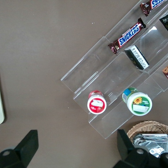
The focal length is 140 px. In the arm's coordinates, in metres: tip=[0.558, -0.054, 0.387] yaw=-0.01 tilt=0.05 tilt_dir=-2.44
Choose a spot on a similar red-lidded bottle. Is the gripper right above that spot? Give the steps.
Similar red-lidded bottle: at (96, 104)
Going straight down, the gripper lands at: (87, 84)
Offset right in the picture ≈ 0.027 m
Offset up in the picture ≈ -0.040 m
Picture right, in the arm's axes = (cos(yaw), sin(yaw)) = (cos(-0.01), sin(-0.01)) = (1.000, -0.010)
Picture up, in the arm's axes = (-sin(yaw), cos(yaw)) = (0.010, 1.000)
Move = offset right × picture right + offset up × picture up = 0.027 × (1.000, -0.010) + (-0.040) × (0.010, 1.000) = (0.027, -0.040) m
Goal = tip + move = (0.558, -0.054) + (0.027, -0.040) = (0.585, -0.094) m
Length of the move = √(0.027² + (-0.040)²) = 0.048 m
Lined up (within 0.02 m)? 0.048 ≥ 0.02, so no
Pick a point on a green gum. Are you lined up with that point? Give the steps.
Green gum: at (136, 102)
Going straight down, the gripper lands at: (87, 84)
Offset right in the picture ≈ 0.119 m
Offset up in the picture ≈ -0.017 m
Picture right, in the arm's axes = (cos(yaw), sin(yaw)) = (cos(-0.01), sin(-0.01)) = (1.000, -0.010)
Picture up, in the arm's axes = (-sin(yaw), cos(yaw)) = (0.010, 1.000)
Move = offset right × picture right + offset up × picture up = 0.119 × (1.000, -0.010) + (-0.017) × (0.010, 1.000) = (0.119, -0.018) m
Goal = tip + move = (0.558, -0.054) + (0.119, -0.018) = (0.677, -0.072) m
Length of the move = √(0.119² + (-0.018)²) = 0.120 m
Lined up (within 0.02 m)? 0.120 ≥ 0.02, so no
